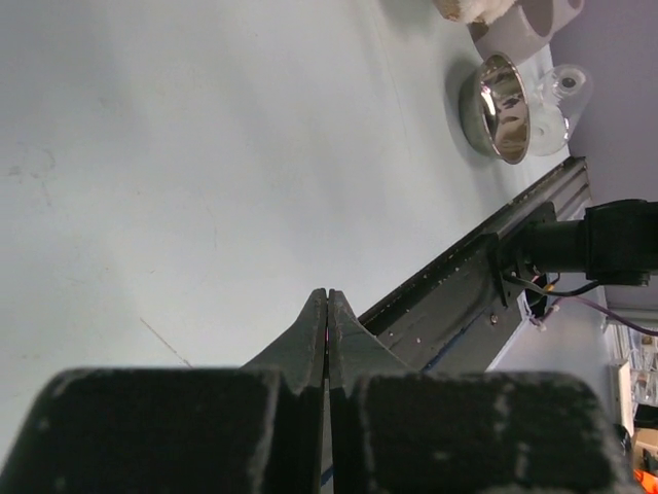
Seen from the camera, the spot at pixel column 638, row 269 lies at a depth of 0.385 m.
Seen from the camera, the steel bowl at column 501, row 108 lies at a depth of 0.454 m.
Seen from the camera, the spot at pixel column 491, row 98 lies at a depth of 0.450 m.
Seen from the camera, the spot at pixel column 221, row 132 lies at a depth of 0.231 m.
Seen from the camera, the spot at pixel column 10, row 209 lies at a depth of 0.163 m.
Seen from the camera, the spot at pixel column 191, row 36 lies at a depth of 0.220 m.
